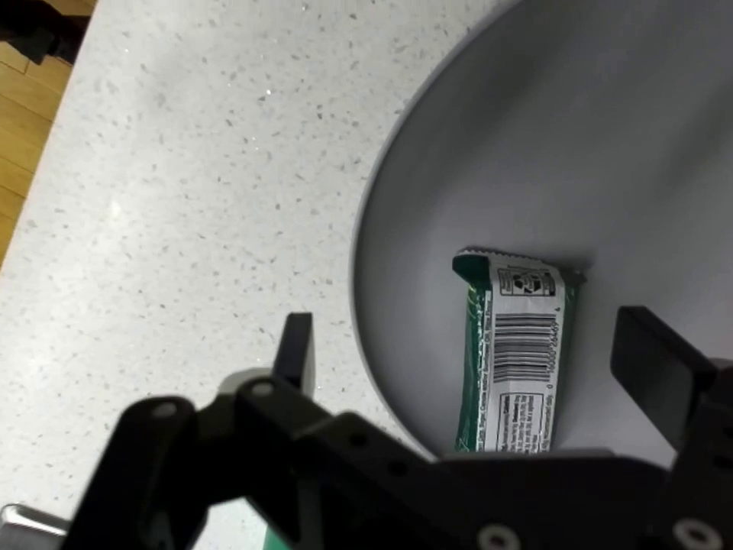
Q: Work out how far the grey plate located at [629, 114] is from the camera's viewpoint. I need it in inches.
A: about 8.9 inches
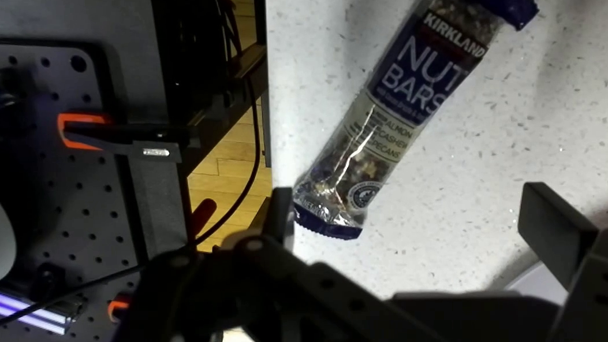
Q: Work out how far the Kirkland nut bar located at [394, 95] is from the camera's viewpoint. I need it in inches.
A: about 7.5 inches
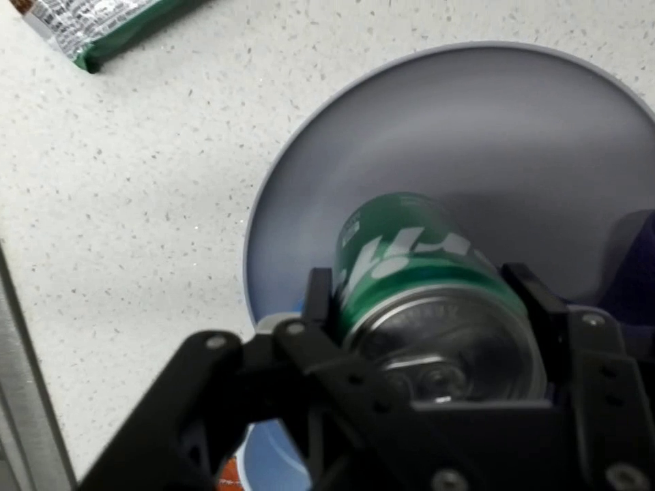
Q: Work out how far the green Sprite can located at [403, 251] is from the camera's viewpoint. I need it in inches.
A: about 5.7 inches
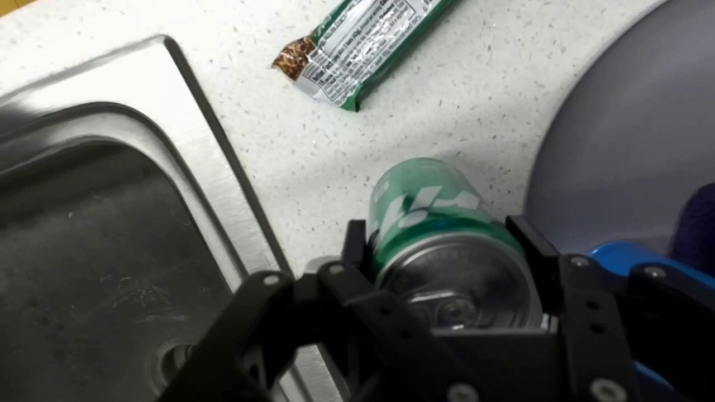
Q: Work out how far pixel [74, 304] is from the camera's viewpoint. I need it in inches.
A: about 12.3 inches
